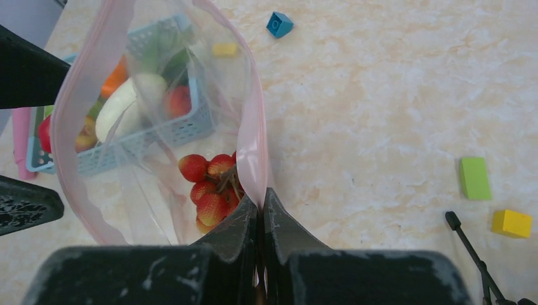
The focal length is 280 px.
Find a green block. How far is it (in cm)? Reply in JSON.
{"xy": [474, 178], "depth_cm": 33.9}
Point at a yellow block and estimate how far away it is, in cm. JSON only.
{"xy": [511, 222], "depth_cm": 30.8}
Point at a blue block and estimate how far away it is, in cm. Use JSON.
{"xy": [279, 23], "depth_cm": 48.6}
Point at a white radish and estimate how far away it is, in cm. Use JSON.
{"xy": [127, 104], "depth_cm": 39.0}
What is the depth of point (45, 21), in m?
0.70
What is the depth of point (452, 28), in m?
0.43
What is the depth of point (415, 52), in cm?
43.2
